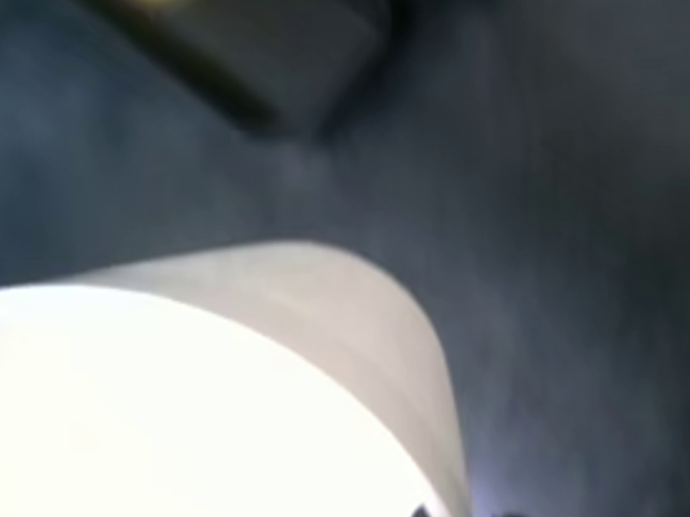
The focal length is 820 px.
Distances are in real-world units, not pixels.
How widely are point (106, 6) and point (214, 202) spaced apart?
111 mm

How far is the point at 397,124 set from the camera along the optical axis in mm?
383

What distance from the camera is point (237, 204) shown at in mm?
395

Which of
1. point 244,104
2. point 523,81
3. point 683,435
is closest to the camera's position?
point 683,435

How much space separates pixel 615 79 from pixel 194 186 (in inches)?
7.96

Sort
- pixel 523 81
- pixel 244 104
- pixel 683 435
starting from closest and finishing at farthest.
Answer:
pixel 683 435
pixel 523 81
pixel 244 104

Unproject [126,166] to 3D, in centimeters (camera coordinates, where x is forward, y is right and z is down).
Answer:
(40.7, -10.1, -4.3)

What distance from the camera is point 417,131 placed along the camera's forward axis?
0.381 m

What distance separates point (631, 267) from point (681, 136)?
2.53 inches

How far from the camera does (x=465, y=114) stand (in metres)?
0.377

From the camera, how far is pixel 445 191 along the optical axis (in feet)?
1.231

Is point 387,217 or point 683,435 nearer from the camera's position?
point 683,435

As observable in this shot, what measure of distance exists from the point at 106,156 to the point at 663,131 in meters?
0.261

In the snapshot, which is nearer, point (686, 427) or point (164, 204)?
point (686, 427)

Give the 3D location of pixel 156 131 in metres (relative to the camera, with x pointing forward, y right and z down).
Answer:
(0.406, -0.087, -0.060)

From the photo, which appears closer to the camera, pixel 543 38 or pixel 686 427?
pixel 686 427

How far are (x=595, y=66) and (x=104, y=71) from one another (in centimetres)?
23.4

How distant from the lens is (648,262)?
1.157ft

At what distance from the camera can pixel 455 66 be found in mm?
381

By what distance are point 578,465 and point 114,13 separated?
0.305 metres

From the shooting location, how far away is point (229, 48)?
0.402 meters

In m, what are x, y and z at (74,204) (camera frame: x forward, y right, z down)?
(0.411, -0.125, -0.025)

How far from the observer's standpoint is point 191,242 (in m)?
0.399
